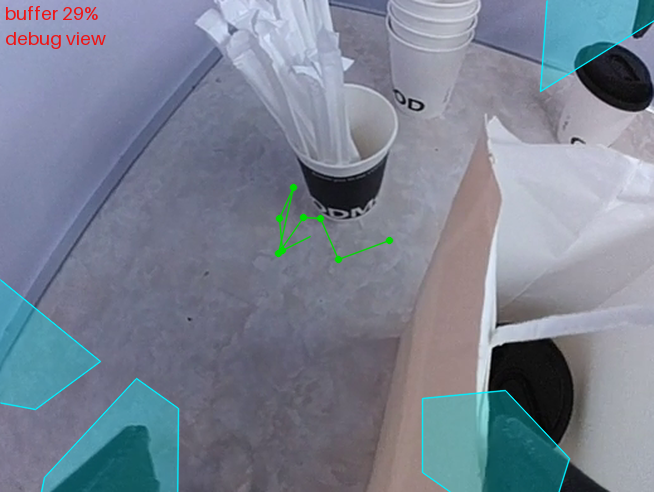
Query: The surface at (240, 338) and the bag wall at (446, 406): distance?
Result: 294mm
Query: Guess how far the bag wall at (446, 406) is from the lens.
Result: 108mm
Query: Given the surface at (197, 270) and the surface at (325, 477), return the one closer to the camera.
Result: the surface at (325, 477)
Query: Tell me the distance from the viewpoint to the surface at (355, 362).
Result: 364mm
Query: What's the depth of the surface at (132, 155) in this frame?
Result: 485mm
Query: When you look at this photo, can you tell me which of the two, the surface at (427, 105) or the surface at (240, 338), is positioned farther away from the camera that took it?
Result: the surface at (427, 105)
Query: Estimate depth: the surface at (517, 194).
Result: 147mm
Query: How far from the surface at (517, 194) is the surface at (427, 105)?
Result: 336mm
